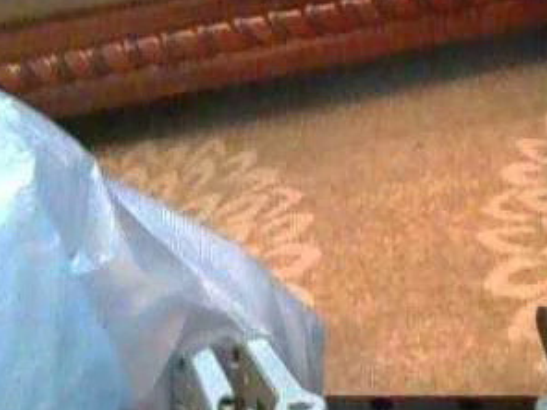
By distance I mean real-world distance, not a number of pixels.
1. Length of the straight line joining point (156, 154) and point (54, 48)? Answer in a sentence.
Taking depth into account, point (156, 154) and point (54, 48) are 15.3 centimeters apart.
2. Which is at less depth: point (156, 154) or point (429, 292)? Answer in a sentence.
Of point (156, 154) and point (429, 292), the one in front from the camera's view is point (429, 292).
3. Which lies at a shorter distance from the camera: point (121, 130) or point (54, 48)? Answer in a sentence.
Comparing how far point (121, 130) and point (54, 48) are from the camera, the nearer is point (54, 48).
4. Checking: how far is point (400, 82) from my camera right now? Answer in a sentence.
The estimated depth of point (400, 82) from the camera is 78.2 centimeters.
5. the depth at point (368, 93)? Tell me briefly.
The camera depth at point (368, 93) is 78.0 centimeters.
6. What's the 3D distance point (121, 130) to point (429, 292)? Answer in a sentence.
Measured in 3D, the distance from point (121, 130) to point (429, 292) is 47.7 centimeters.
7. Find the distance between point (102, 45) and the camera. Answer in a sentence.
From where the picture was taken, point (102, 45) is about 68.6 centimeters away.
